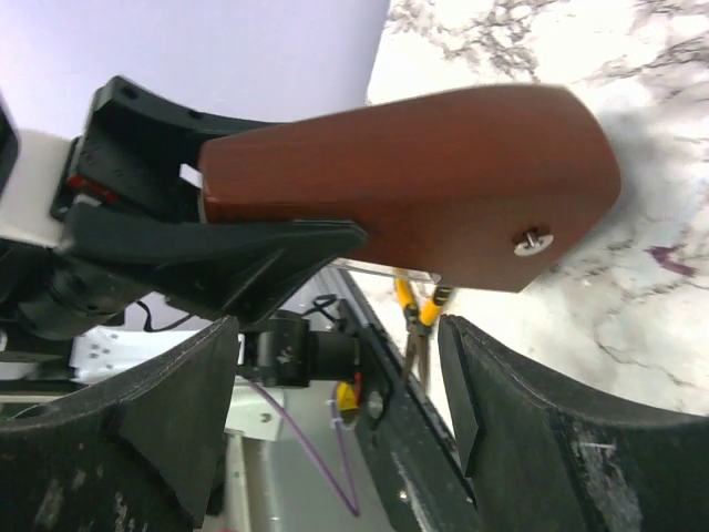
> When you look at this picture and think about how far things are from the camera, which would you say is nearer, the point at column 180, row 457 or the metronome @ column 443, row 178?
Pretty sure it's the point at column 180, row 457.
> I'm trying to figure out if the point at column 579, row 370 or the point at column 363, row 248 is closer to the camera. Which?
The closer one is the point at column 363, row 248.
> Which lies at the greater depth: the point at column 2, row 275 or the point at column 585, row 387?
The point at column 2, row 275, by depth.
> how far apart the metronome @ column 443, row 178 and the point at column 579, row 370
Around 15.8 centimeters, point to point.
> Please tell me whether the point at column 415, row 509 or the point at column 545, row 152 is farther from the camera.
It would be the point at column 415, row 509.
